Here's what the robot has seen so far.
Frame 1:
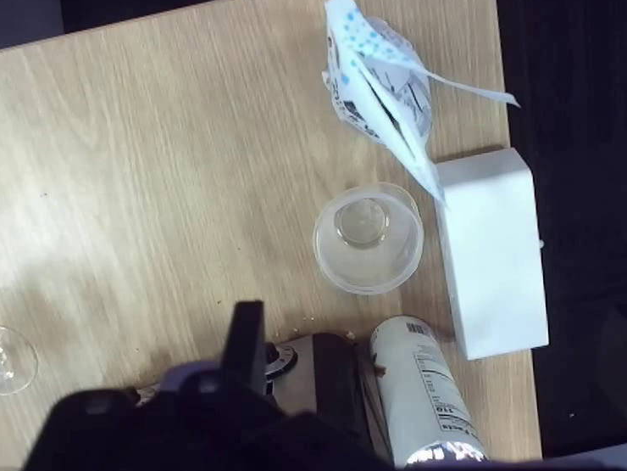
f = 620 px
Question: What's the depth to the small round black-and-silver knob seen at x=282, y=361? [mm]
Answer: Approx. 562 mm.

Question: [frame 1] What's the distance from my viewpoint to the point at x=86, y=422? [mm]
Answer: Approx. 101 mm.

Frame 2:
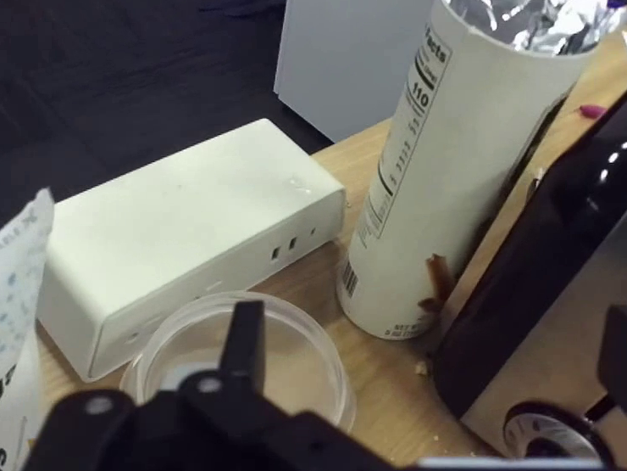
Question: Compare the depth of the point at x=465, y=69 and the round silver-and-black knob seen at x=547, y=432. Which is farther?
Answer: The round silver-and-black knob seen at x=547, y=432.

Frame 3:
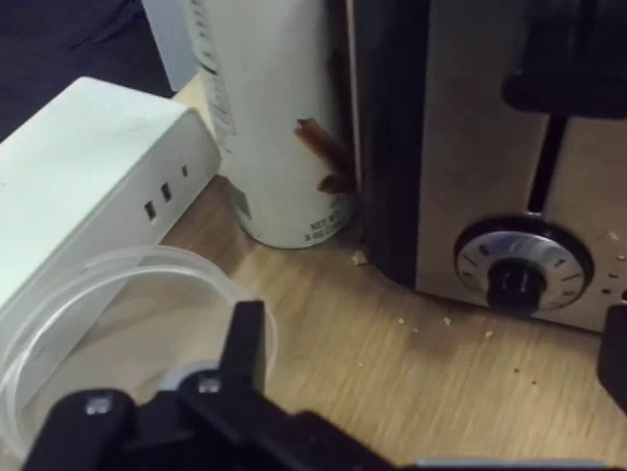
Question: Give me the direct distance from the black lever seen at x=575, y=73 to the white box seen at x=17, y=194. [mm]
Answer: Approx. 237 mm.

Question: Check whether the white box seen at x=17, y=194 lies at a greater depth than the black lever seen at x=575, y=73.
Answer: Yes.

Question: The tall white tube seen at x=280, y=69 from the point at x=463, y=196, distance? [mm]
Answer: Approx. 84 mm.

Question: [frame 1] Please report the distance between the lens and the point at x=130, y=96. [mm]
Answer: Approx. 556 mm.

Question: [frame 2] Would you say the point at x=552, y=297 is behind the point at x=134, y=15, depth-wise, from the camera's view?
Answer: No.

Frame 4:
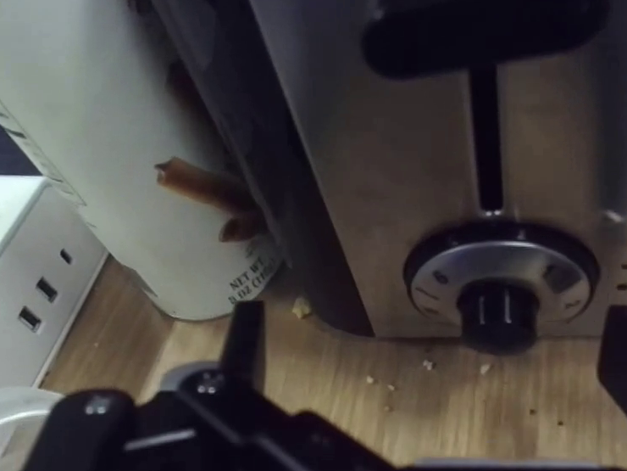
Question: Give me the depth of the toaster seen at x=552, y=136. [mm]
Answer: Approx. 133 mm.

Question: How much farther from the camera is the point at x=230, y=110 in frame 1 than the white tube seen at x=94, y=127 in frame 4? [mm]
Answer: 384 mm.

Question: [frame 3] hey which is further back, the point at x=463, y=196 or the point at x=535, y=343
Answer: The point at x=535, y=343.

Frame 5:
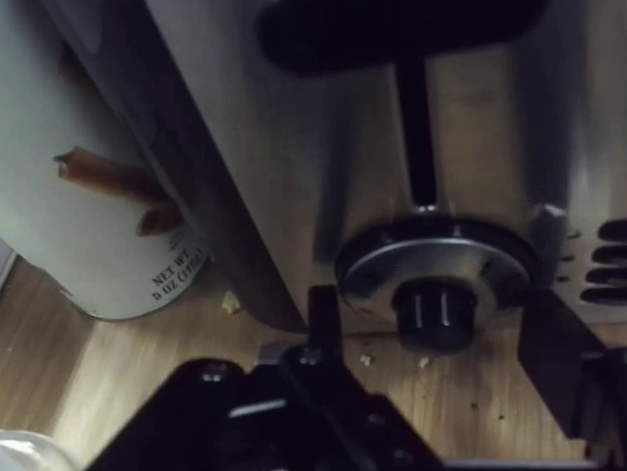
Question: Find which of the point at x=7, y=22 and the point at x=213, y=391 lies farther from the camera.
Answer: The point at x=7, y=22.

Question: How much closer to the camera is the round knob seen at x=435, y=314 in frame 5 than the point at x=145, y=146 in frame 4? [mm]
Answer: 34 mm.

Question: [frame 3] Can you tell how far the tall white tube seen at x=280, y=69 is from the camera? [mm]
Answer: Approx. 238 mm.

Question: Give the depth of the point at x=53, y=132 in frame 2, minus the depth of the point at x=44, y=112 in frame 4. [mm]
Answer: 1485 mm.

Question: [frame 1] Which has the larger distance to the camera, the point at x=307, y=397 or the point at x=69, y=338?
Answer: The point at x=69, y=338.

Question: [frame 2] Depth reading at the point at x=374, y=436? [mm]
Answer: Approx. 329 mm.

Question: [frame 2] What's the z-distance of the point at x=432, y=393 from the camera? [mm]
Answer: Approx. 354 mm.

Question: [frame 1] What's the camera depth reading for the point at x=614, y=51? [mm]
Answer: Approx. 1390 mm.

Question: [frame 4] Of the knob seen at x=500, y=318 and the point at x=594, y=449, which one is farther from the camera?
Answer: The point at x=594, y=449.

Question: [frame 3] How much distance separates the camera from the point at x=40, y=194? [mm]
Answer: Approx. 281 mm.

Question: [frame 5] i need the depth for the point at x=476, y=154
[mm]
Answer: Approx. 124 mm.

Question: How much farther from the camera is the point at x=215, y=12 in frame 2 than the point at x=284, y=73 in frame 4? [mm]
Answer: 2023 mm.

